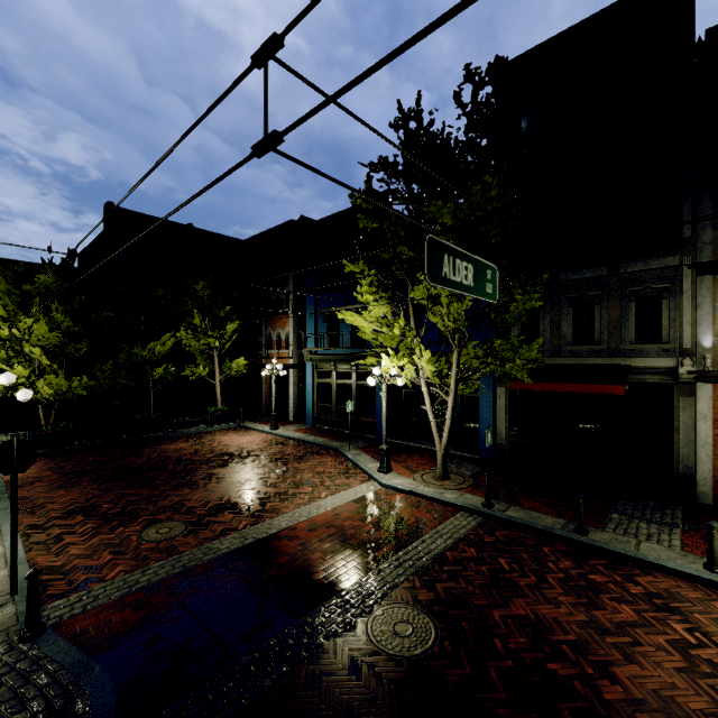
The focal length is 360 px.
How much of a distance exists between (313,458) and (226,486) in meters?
3.79

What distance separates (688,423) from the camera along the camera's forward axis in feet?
31.8

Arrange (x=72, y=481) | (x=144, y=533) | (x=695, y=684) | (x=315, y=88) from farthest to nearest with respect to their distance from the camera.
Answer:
(x=72, y=481)
(x=144, y=533)
(x=695, y=684)
(x=315, y=88)

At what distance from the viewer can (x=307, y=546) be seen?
7.31 m

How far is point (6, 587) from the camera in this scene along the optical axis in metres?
5.80

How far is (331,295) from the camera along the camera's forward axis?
19141 millimetres

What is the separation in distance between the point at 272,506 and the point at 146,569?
323 centimetres

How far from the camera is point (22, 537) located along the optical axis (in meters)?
7.70

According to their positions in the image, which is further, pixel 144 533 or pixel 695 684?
pixel 144 533

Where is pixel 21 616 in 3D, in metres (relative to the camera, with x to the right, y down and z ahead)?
(-4.82, 3.68, 5.13)

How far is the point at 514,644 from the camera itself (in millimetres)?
4820

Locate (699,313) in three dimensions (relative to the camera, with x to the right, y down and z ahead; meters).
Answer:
(9.08, -1.21, 9.57)

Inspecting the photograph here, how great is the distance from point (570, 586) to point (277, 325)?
19.7 m

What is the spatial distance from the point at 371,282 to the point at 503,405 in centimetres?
695

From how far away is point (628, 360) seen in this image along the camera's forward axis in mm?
10398

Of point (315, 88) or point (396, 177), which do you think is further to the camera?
point (396, 177)

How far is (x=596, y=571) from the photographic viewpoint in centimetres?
648

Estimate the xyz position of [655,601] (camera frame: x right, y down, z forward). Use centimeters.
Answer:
(468, 383, 567)

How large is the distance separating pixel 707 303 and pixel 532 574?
8.66 meters

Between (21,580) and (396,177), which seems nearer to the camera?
(21,580)

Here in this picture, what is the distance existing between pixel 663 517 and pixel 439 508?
510cm

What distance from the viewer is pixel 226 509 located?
9125mm

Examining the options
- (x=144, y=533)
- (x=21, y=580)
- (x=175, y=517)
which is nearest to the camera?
(x=21, y=580)
